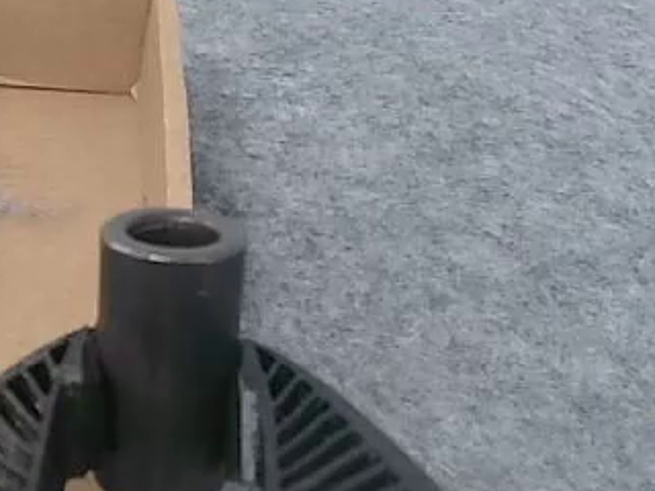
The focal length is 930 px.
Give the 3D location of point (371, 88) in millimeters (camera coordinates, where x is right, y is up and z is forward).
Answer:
(14, 51, 300)

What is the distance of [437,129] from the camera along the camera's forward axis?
0.291 metres

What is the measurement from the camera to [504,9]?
350mm

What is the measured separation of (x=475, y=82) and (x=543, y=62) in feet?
0.115

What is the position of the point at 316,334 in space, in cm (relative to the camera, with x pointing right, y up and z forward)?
(-0.3, -2.1, 22.8)

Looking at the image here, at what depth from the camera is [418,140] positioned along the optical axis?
0.285 m

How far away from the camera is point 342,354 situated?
225 millimetres

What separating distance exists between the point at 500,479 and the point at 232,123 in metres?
0.127

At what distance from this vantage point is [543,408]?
226mm

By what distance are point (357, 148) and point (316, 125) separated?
0.015 m

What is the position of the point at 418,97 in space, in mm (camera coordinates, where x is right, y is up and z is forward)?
(29, 48, 301)

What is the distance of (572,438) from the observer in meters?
0.220

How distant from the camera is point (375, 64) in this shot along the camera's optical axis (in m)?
0.311

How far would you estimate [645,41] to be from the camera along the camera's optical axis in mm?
354

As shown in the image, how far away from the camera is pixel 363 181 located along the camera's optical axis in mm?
270
